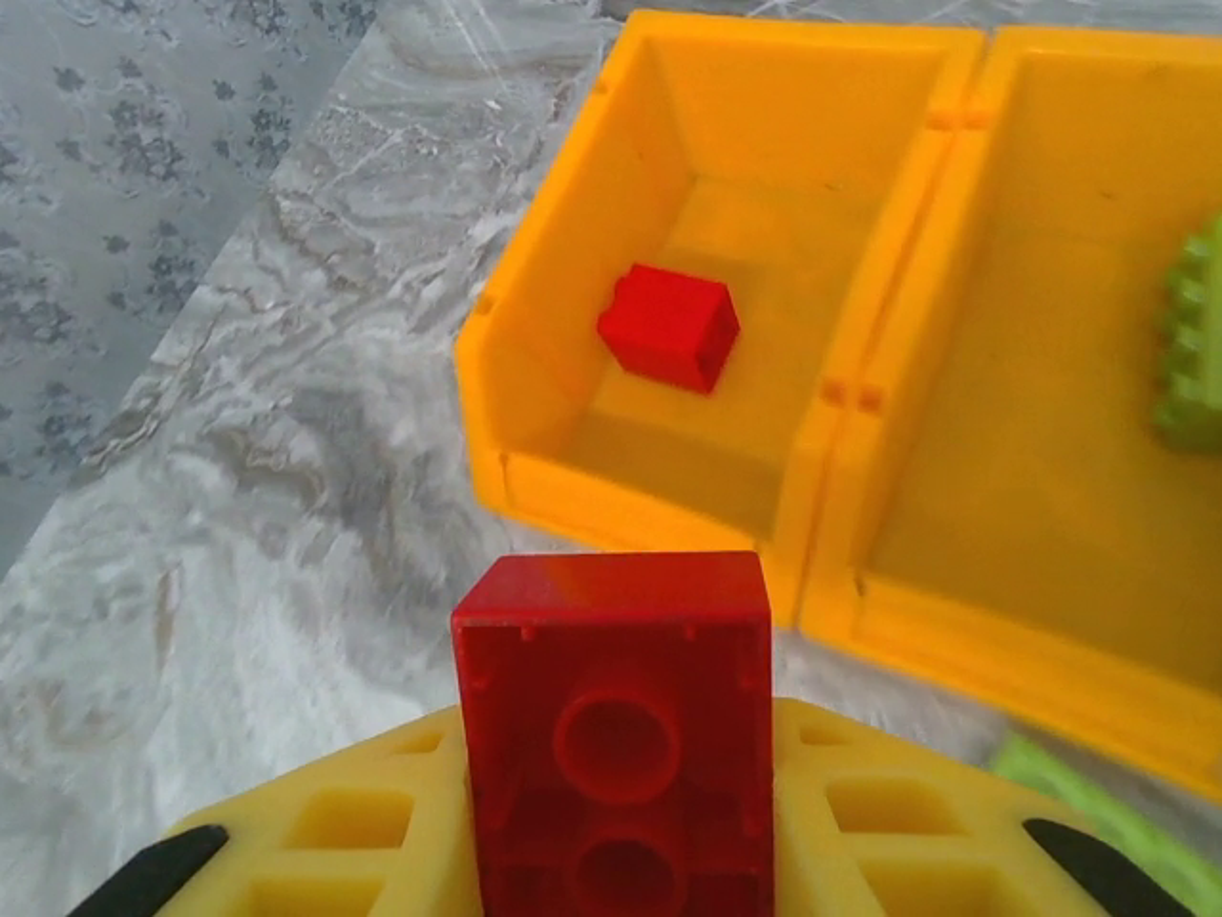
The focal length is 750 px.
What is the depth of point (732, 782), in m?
0.07
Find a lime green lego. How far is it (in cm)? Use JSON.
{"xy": [1192, 356], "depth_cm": 21.2}
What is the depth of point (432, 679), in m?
0.28
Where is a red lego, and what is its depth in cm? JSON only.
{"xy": [615, 736], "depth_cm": 7.3}
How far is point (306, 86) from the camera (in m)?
0.50
